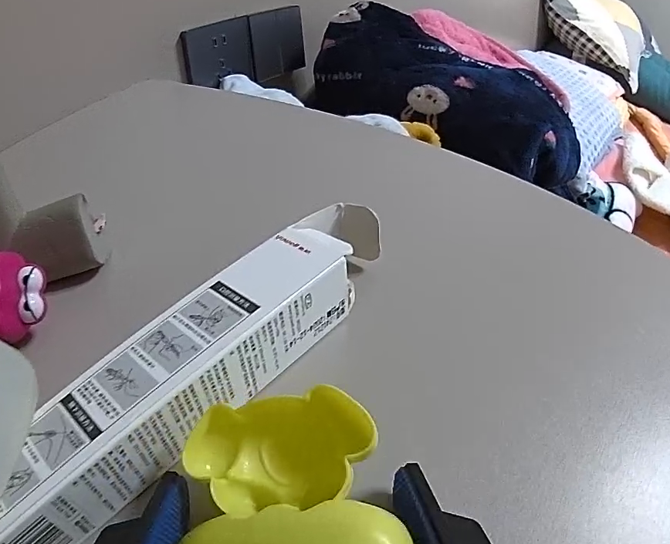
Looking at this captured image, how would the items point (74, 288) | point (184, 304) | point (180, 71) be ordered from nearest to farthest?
point (184, 304)
point (74, 288)
point (180, 71)

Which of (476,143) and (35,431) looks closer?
(35,431)

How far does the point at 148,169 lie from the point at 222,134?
56 millimetres

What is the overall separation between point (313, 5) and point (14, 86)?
0.381 metres

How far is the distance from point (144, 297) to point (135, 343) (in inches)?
2.26

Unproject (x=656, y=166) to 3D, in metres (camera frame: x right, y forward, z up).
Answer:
(0.609, 0.737, 0.231)

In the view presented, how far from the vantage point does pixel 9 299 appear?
139 mm

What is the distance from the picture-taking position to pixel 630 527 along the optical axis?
108 mm

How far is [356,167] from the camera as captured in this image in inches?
9.99

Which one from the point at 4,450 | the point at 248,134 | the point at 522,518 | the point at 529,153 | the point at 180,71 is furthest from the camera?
the point at 180,71

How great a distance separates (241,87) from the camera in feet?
1.552

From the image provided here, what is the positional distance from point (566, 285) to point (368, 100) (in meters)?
0.344

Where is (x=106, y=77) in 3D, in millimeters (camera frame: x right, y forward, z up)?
(-200, 374, 188)

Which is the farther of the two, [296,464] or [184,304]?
[184,304]

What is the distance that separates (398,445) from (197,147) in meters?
0.220

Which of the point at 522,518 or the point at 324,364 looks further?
the point at 324,364

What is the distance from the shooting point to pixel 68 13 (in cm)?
31.1

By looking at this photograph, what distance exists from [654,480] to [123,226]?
0.247m

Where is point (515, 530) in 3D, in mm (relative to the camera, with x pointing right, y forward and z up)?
(52, 110, -68)

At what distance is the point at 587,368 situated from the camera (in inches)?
6.07

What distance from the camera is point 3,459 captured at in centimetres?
8.8

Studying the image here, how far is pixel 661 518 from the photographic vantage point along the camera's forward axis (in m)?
0.109

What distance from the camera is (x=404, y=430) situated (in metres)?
0.134
